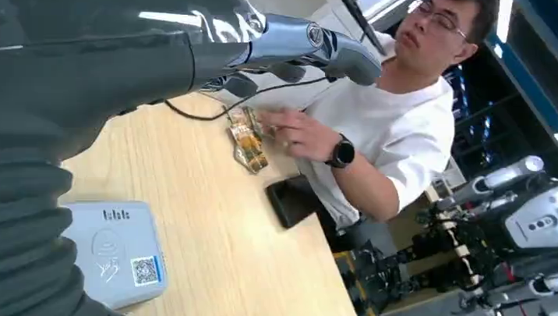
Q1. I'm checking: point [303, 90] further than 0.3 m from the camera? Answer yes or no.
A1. Yes.

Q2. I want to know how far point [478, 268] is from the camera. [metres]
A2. 1.825

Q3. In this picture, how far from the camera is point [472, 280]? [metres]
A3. 1.841

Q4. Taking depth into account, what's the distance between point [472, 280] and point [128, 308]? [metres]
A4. 2.067

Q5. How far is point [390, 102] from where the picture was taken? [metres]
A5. 0.719

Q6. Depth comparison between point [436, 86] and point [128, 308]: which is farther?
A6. point [436, 86]

